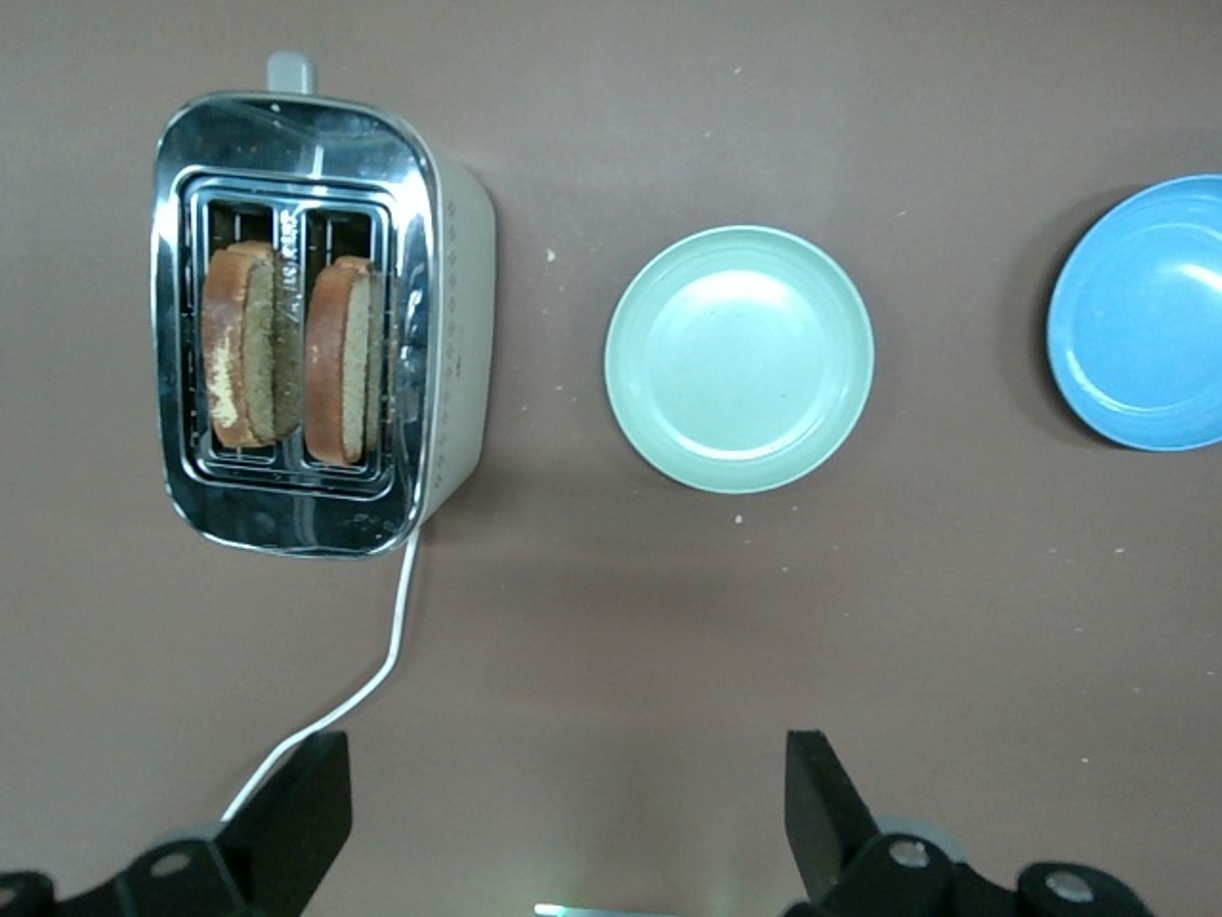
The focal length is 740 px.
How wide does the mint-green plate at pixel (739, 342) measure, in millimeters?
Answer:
I'd estimate 198 millimeters.
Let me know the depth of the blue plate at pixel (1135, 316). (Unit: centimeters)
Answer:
Maybe 55 centimeters.
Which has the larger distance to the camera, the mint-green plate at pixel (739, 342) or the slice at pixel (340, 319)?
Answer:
The mint-green plate is farther.
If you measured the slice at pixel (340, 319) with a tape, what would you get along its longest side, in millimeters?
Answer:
Roughly 106 millimeters at its longest.
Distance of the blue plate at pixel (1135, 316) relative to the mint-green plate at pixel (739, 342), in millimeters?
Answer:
Roughly 296 millimeters.
